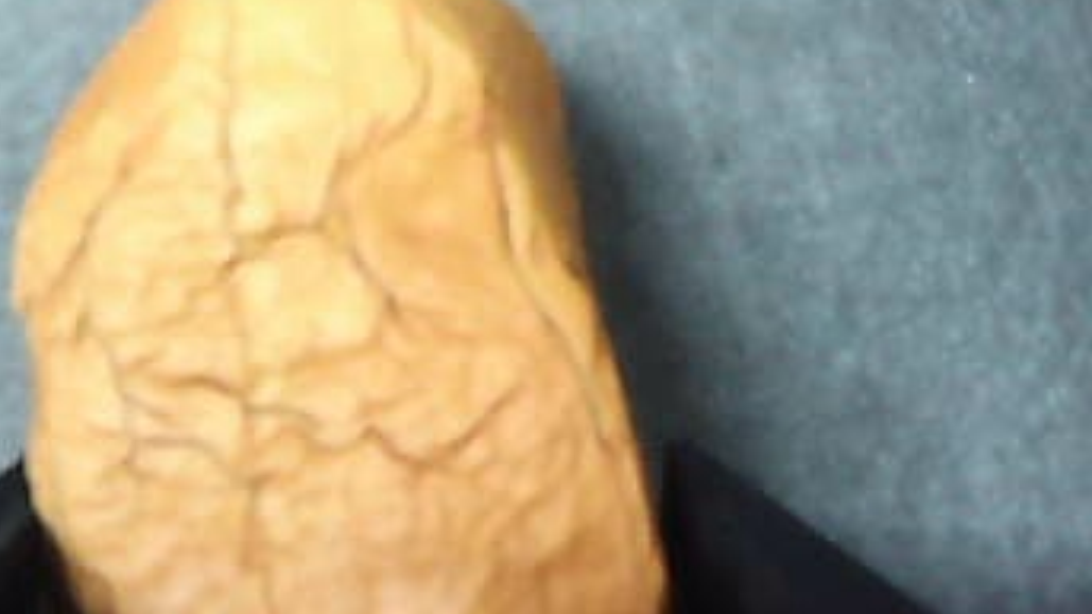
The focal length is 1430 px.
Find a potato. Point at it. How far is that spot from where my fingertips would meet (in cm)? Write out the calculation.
Where the fingertips would meet: pixel (368, 498), depth ≈ 12.3 cm
Potato: pixel (332, 450), depth ≈ 9.9 cm
Ahead = object depth − fingertip depth = 9.9 − 12.3 = -2.4 cm
Right of the fingertips ≈ -0.3 cm
Down from the fingertips ≈ -0.9 cm
Distance = √(ahead² + right² + down²) = √((-2.4)² + (-0.3)² + (-0.9)²) = 2.6 cm
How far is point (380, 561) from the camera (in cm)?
9.7
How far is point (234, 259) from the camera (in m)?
0.103
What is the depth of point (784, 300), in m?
0.151
